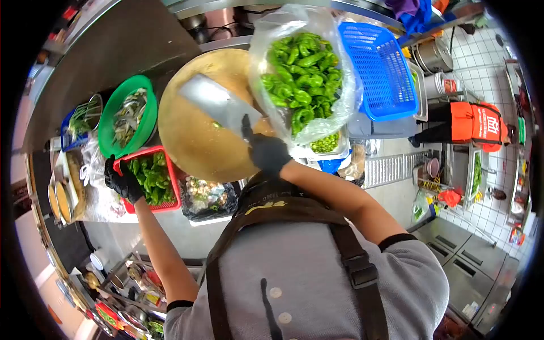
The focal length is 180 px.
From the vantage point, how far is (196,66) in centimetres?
44.2

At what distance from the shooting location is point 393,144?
164.5 cm

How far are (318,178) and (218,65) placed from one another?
45.6 cm

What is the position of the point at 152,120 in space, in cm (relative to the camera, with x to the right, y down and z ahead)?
(-44.4, -19.1, 48.7)

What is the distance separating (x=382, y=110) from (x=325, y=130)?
365 mm

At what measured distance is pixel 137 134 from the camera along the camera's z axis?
417 millimetres

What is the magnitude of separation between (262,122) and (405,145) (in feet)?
6.574

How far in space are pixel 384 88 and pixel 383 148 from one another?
4.022 ft

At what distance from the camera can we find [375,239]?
24.4cm

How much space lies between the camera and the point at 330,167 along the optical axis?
1.122 m

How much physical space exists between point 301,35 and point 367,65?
31.3 centimetres

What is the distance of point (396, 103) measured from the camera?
1.979 feet

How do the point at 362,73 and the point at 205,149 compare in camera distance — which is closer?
the point at 205,149

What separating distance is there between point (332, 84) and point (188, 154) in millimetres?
477

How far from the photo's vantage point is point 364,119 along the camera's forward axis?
0.626 metres

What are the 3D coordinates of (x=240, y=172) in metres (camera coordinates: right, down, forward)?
(-0.113, -0.006, 0.538)

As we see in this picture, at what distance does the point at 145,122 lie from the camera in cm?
43.8

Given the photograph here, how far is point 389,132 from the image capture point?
2.184ft

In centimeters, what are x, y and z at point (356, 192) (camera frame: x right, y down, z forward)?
(16.5, 3.9, 33.8)
